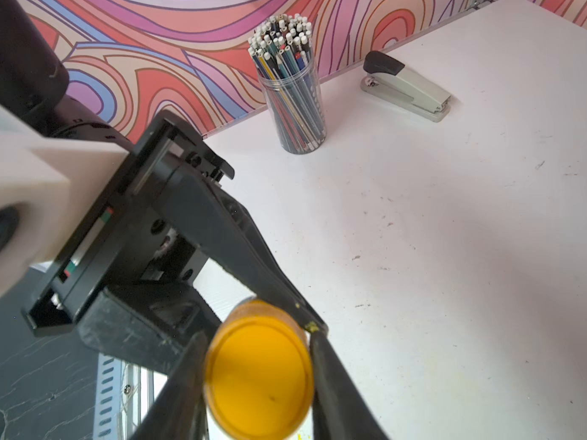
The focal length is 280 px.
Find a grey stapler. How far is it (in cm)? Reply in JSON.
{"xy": [391, 81], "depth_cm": 46.2}
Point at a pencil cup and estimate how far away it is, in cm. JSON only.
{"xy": [290, 95], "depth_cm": 40.4}
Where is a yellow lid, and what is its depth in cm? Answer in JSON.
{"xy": [259, 382], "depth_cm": 8.3}
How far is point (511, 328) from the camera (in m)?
0.290
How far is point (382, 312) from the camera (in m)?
0.333
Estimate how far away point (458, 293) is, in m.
0.320
